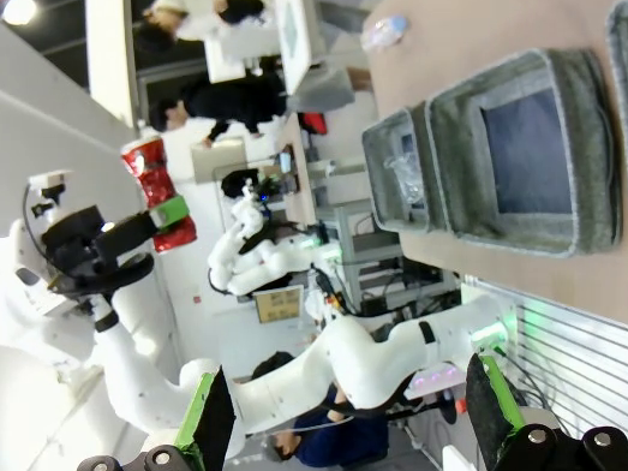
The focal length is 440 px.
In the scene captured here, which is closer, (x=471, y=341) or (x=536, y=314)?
(x=536, y=314)

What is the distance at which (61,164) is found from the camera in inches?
132.16

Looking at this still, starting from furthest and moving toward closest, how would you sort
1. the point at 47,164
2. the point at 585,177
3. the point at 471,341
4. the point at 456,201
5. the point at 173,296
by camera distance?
the point at 173,296, the point at 47,164, the point at 471,341, the point at 456,201, the point at 585,177

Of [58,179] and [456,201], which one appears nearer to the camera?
[58,179]

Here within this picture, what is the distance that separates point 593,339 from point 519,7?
1.769 feet

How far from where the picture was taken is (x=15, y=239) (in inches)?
15.95

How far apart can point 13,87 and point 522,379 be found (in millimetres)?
3448

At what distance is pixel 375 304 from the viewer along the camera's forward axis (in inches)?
101.81

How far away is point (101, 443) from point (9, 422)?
104.4 cm

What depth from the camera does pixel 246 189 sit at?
2.457 m

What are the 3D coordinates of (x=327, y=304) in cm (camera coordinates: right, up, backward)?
(7.9, -42.1, -266.7)

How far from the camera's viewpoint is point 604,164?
0.373m

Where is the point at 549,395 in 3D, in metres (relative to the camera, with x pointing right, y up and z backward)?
(0.481, -0.325, -0.768)

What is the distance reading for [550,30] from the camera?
431mm

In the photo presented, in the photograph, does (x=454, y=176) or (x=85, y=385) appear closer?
(x=454, y=176)

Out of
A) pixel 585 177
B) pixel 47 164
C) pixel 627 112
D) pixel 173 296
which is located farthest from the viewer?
pixel 173 296

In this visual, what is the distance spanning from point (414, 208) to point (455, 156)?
311 millimetres

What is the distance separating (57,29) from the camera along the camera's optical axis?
4.417 meters

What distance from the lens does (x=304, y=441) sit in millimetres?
2767

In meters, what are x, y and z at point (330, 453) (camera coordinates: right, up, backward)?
(0.103, -1.474, -2.729)

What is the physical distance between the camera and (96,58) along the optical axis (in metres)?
4.903

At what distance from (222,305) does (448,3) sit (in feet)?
19.336

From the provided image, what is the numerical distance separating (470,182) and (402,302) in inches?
80.98
